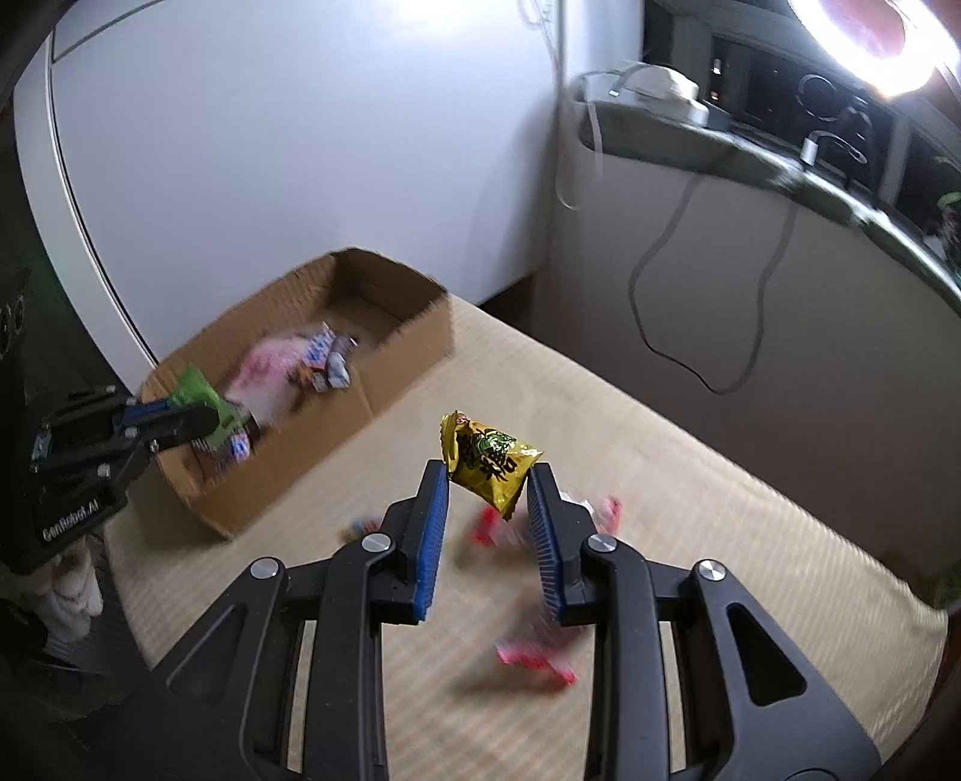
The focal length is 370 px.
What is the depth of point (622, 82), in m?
0.37
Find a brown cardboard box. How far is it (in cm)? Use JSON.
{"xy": [368, 297], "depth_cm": 37.4}
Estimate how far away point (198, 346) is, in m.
0.27
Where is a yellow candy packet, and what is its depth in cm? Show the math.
Pixel: (485, 459)
Edges: (441, 442), (522, 484)
Size in pixels = √((522 − 441)² + (484 − 442)²) = 91 px
Real size ≈ 3.1 cm
Distance = focal length × real size / size in pixels = 370 × 3.1 / 91 = 12.6 cm
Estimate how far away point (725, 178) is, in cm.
34.0
